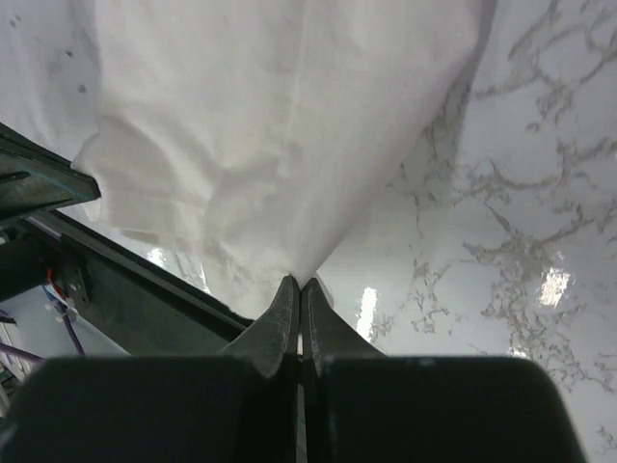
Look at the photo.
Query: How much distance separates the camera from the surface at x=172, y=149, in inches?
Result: 9.0
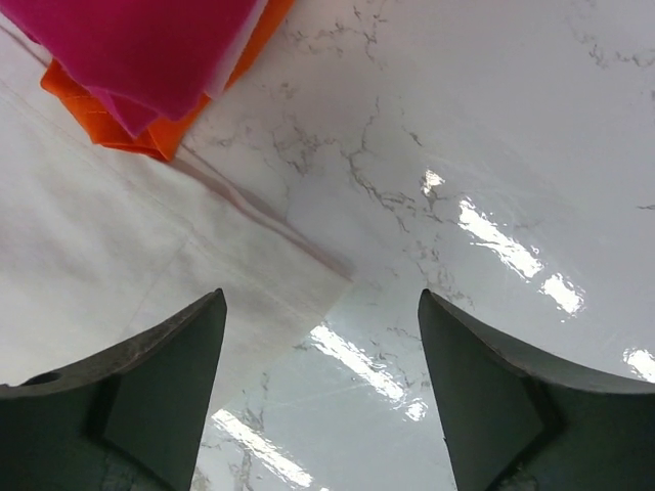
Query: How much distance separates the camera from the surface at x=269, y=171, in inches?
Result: 6.6
